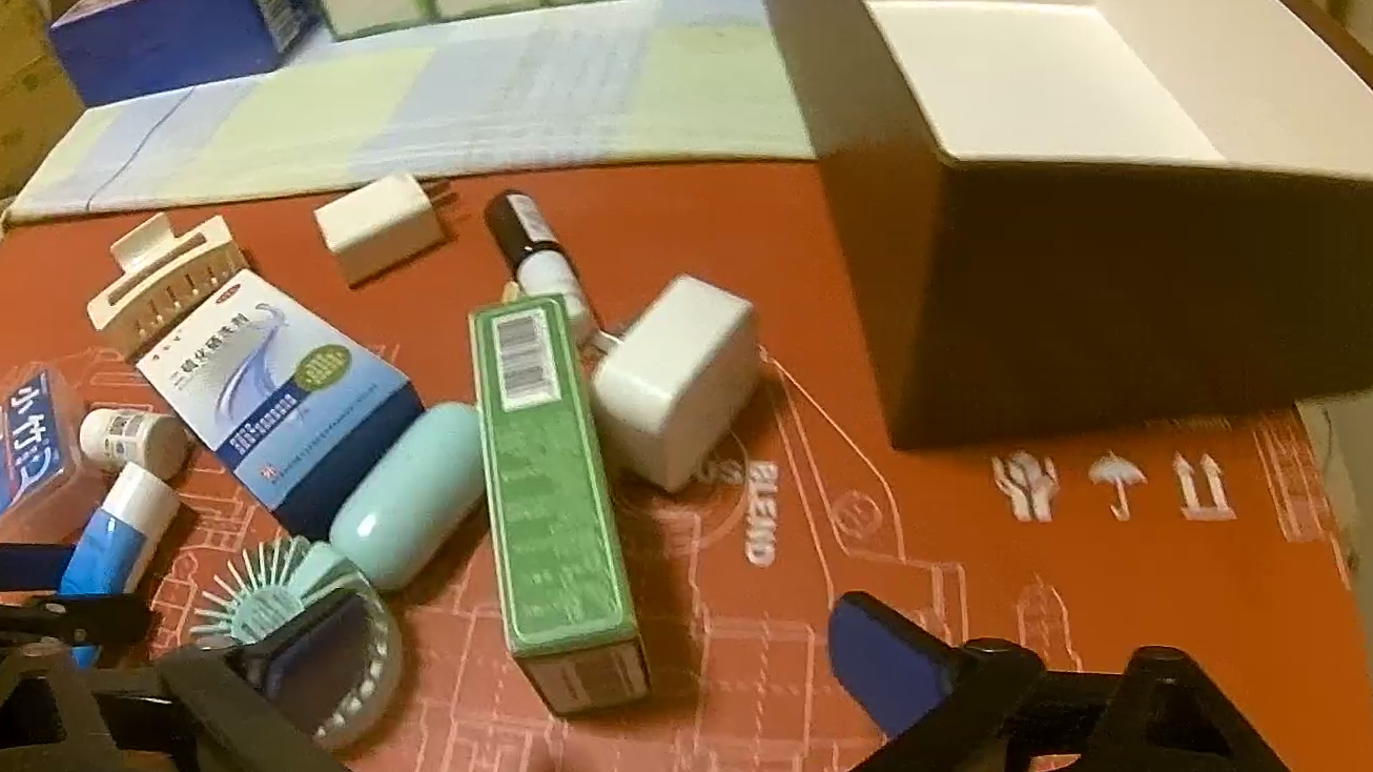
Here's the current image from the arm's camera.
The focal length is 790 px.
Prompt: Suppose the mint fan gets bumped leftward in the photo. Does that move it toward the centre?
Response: no

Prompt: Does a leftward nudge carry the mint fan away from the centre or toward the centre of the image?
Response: away from the centre

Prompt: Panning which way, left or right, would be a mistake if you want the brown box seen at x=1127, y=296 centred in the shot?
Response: left

